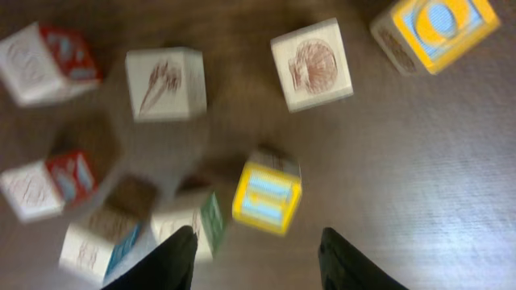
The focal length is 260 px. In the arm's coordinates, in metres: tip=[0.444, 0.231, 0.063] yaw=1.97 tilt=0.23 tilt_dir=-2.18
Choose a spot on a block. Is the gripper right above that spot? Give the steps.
Block: at (309, 53)
Going straight down, the gripper lands at: (265, 195)
Error right in the picture ≈ 0.018 m
Error up in the picture ≈ 0.067 m
Picture right, in the arm's axes = (cos(yaw), sin(yaw)) = (cos(1.97), sin(1.97)) = (-0.389, 0.921)
Picture up, in the arm's axes = (-sin(yaw), cos(yaw)) = (-0.921, -0.389)
Move = error right × picture right + error up × picture up = 0.018 × (-0.389, 0.921) + 0.067 × (-0.921, -0.389) = (-0.069, -0.009) m
Goal = tip + move = (0.444, 0.231) + (-0.069, -0.009) = (0.375, 0.222) m
Distance to move = √((-0.069)² + (-0.009)²) = 0.070 m
Lined up (within 0.02 m)? 0.070 ≥ 0.02, so no
